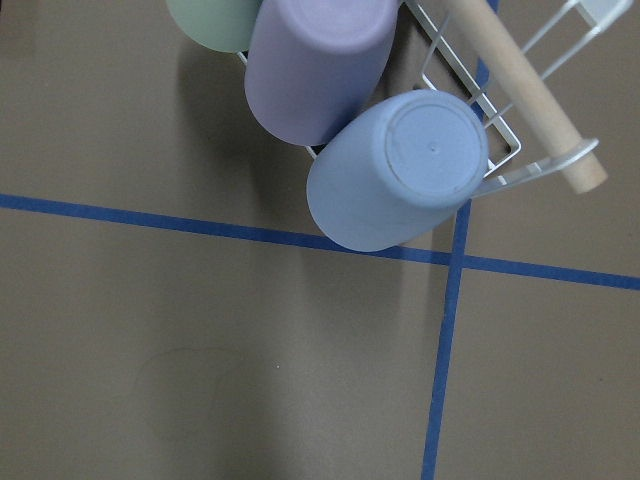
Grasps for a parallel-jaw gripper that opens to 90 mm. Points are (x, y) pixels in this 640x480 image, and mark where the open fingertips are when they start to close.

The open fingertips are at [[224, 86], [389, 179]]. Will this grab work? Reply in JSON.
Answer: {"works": false, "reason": "finger_hits_object"}

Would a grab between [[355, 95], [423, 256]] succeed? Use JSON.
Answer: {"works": true}

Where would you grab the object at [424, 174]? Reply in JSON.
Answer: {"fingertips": [[350, 97], [428, 253]]}

